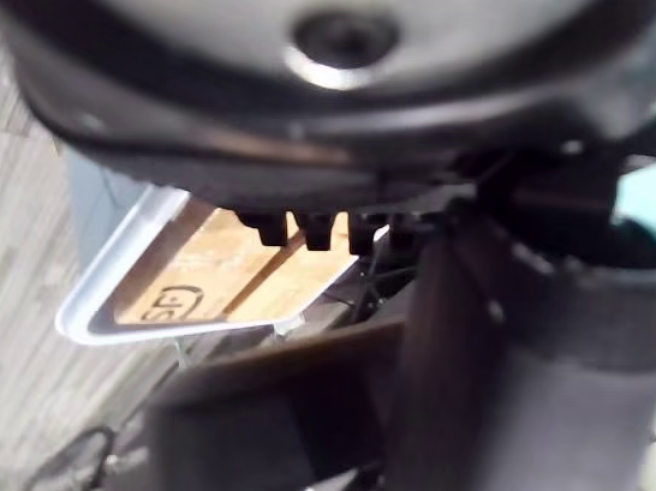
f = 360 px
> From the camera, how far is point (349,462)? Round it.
5 inches
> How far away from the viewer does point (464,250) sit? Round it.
2 inches
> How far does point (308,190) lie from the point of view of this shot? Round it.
3 inches
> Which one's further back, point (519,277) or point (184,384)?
point (184,384)
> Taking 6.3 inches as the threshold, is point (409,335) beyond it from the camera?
no
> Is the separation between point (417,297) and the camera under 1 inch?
no
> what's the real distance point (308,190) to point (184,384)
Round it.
4 inches
